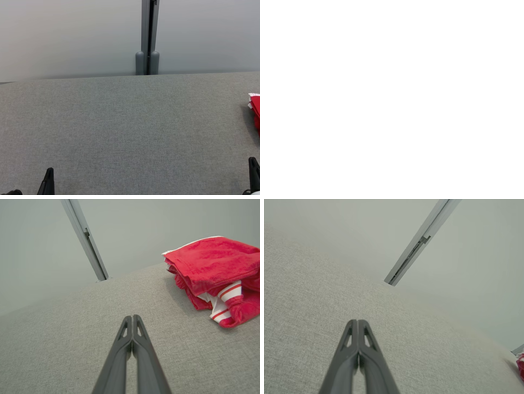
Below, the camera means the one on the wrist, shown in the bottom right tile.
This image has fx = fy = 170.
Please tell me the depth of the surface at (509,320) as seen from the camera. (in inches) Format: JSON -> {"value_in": 42.7}
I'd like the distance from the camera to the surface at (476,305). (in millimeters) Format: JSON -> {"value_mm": 1001}
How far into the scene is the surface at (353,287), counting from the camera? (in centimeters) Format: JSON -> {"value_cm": 32.7}
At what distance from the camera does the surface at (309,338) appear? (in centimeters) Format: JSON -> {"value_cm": 17.4}
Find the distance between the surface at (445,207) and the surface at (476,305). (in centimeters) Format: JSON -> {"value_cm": 54.5}
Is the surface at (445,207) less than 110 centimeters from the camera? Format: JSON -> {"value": true}
